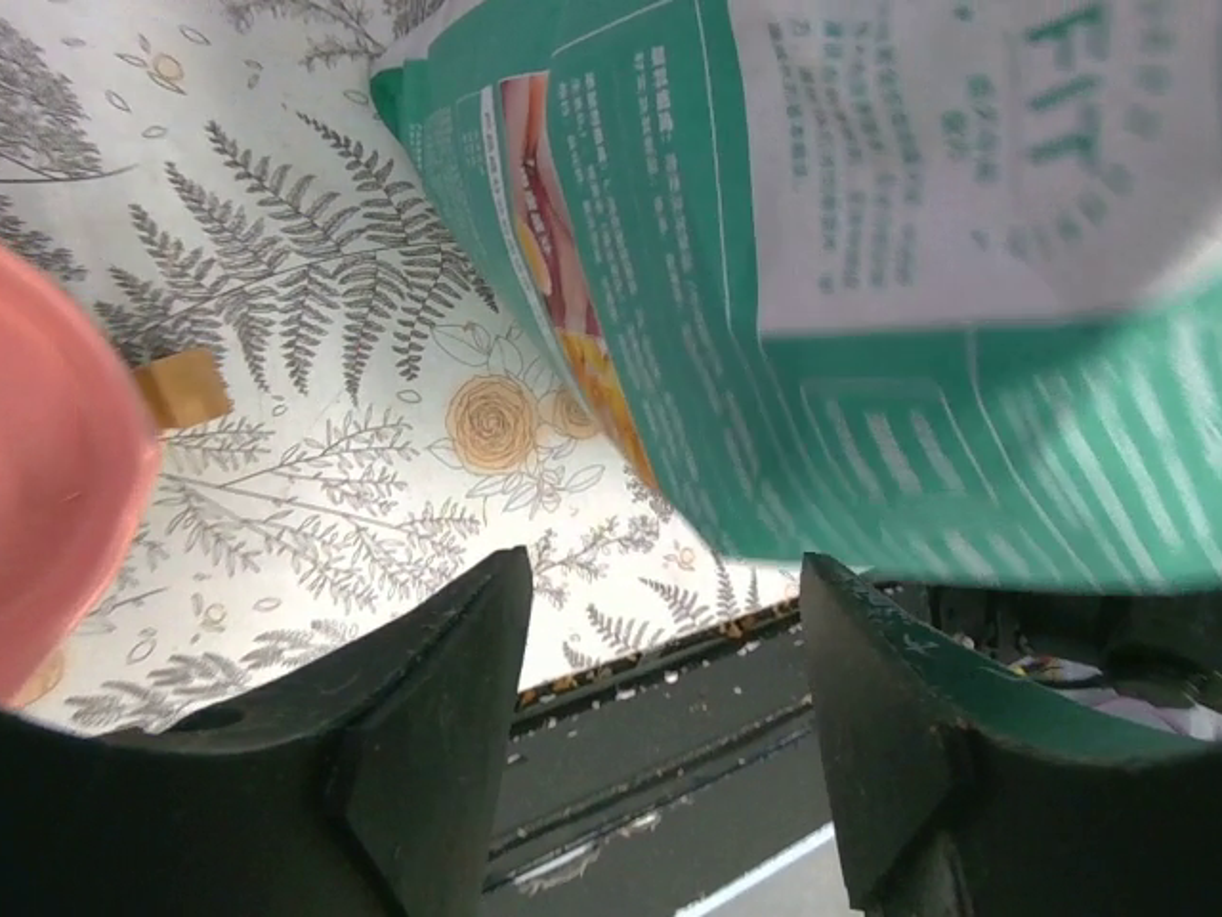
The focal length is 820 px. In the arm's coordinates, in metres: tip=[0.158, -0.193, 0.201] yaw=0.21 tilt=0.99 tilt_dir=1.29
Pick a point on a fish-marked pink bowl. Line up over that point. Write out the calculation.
Fish-marked pink bowl: at (10, 444)
Going straight down, the gripper lands at: (365, 496)
Error right in the picture ~ -0.102 m
Error up in the picture ~ 0.021 m
Picture right, in the arm's axes = (cos(yaw), sin(yaw)) = (cos(0.21), sin(0.21)) = (0.978, 0.208)
Picture up, in the arm's axes = (-sin(yaw), cos(yaw)) = (-0.208, 0.978)
Move = error right * picture right + error up * picture up = -0.102 * (0.978, 0.208) + 0.021 * (-0.208, 0.978) = (-0.104, -0.001) m
New position = tip + move = (0.158, -0.193) + (-0.104, -0.001) = (0.054, -0.194) m
Length of the move = sqrt((-0.104)**2 + (-0.001)**2) = 0.104 m
Lined up already (within 0.02 m)? 0.104 >= 0.02, so no
